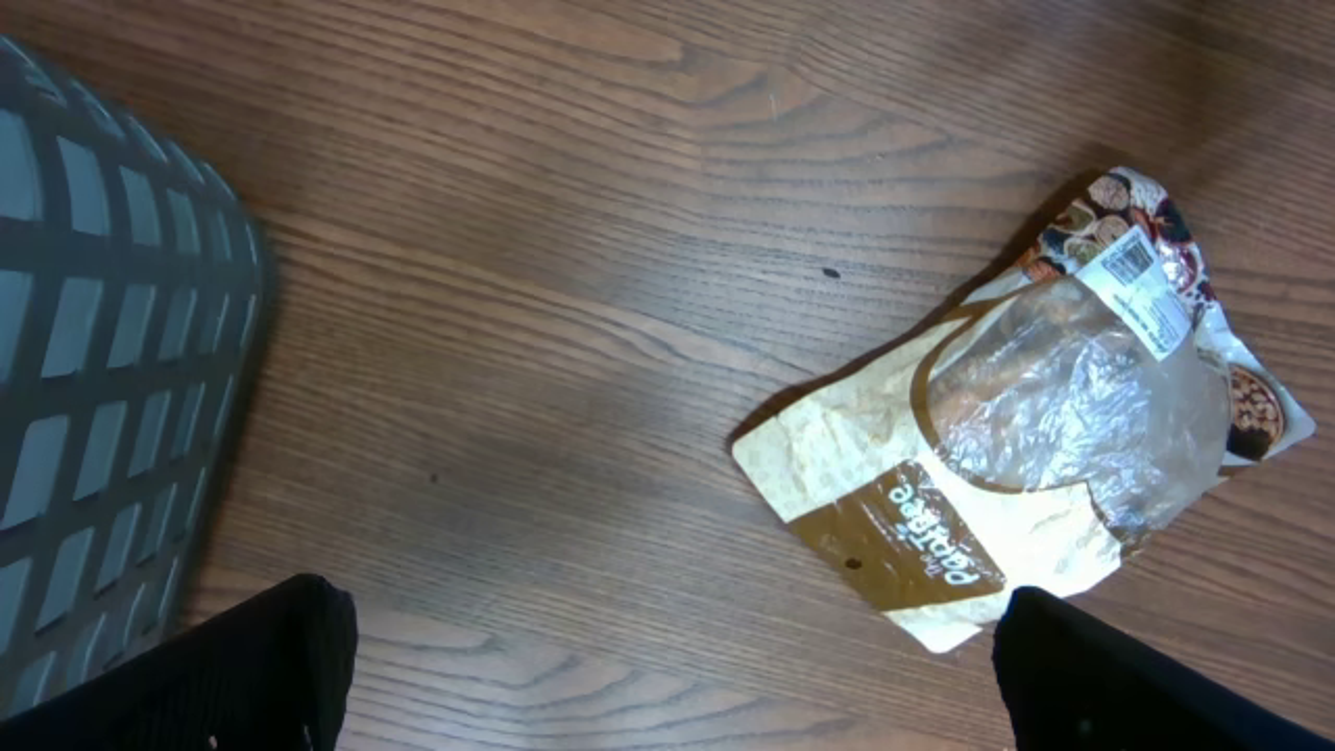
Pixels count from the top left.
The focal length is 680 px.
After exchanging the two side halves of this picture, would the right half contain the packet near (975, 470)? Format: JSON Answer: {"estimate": "no"}
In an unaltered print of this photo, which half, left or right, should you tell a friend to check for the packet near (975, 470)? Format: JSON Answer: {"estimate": "right"}
